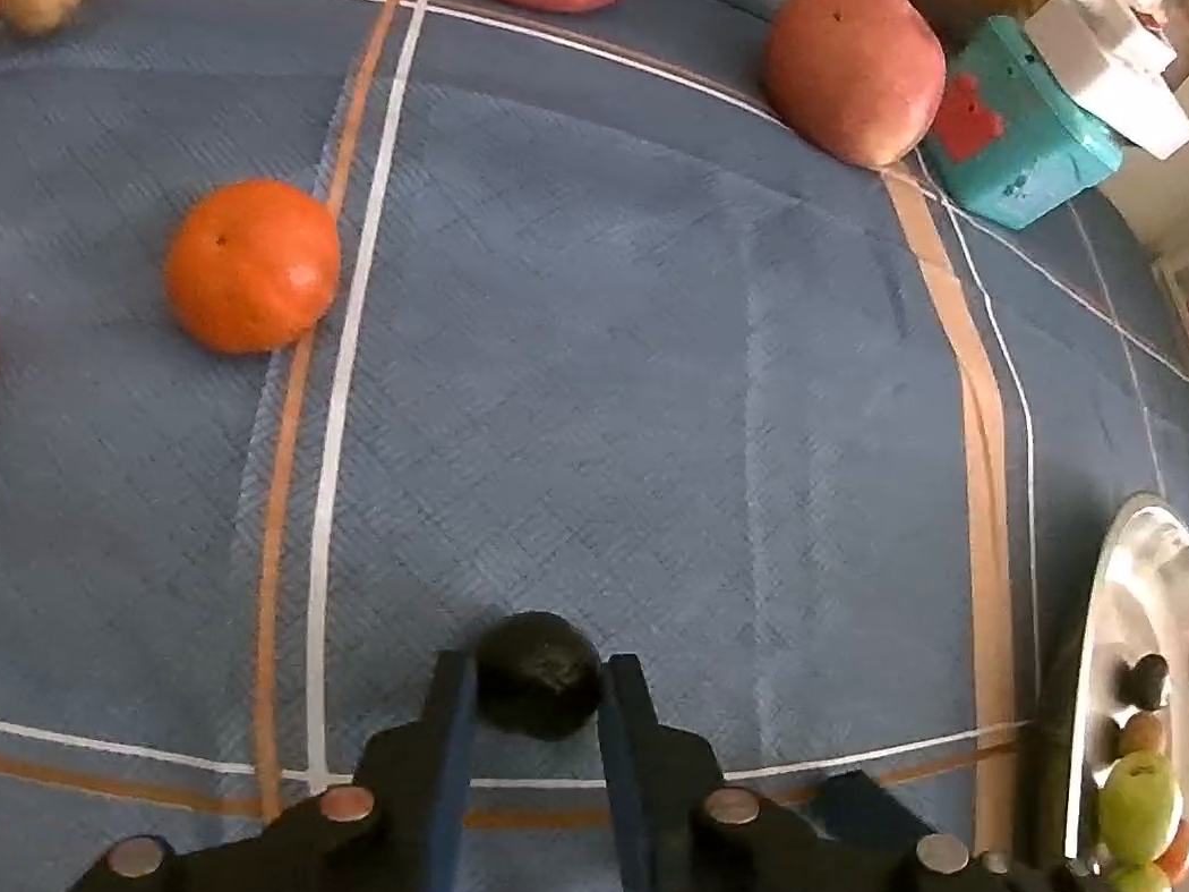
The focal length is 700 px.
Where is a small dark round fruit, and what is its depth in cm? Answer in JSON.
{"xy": [539, 664], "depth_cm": 12.2}
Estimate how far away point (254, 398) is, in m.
0.135
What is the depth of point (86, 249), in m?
0.129
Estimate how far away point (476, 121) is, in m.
0.169
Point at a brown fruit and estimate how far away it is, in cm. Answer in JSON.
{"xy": [854, 66], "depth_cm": 19.0}
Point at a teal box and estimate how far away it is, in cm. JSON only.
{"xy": [1011, 143], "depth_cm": 22.7}
